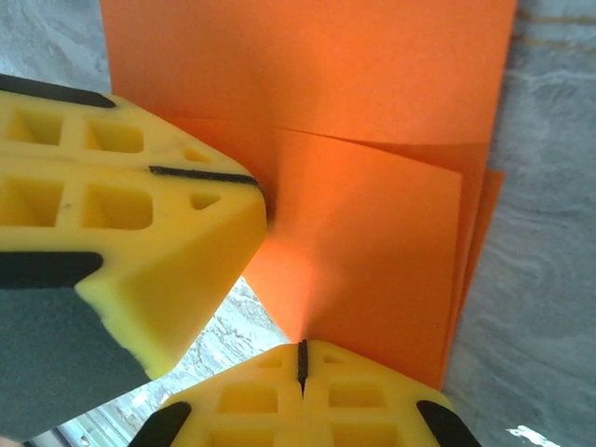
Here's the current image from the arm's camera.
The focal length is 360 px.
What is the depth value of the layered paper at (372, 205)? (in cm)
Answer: 7 centimeters.
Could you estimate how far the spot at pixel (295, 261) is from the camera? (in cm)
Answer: 8 centimeters.
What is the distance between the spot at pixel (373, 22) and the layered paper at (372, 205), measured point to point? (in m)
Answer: 0.03 meters.
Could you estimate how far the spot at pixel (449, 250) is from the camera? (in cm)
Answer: 6 centimeters.
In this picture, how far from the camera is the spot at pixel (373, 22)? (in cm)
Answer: 6 centimeters.
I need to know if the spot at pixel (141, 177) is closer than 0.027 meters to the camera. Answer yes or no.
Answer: No.
